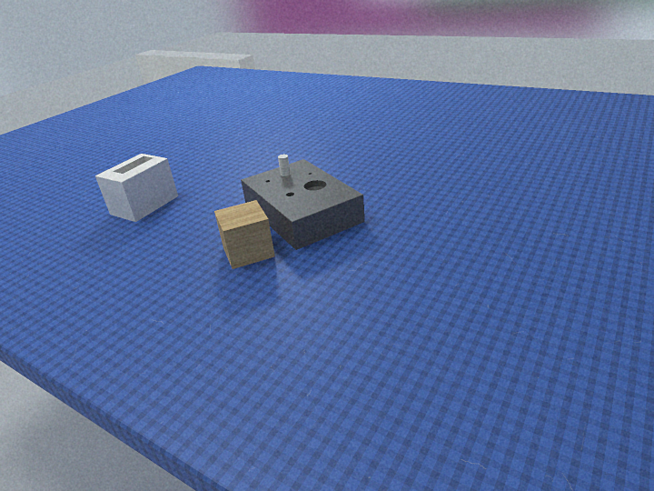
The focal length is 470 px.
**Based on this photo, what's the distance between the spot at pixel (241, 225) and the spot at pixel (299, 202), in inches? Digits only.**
3.2

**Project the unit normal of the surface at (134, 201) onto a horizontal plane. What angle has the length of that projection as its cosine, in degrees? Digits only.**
0

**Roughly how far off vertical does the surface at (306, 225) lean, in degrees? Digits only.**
0

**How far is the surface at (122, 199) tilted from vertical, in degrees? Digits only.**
0

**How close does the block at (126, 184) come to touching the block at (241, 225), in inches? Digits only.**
5.7

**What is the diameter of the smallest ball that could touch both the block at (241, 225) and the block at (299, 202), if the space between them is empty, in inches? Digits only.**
0.6

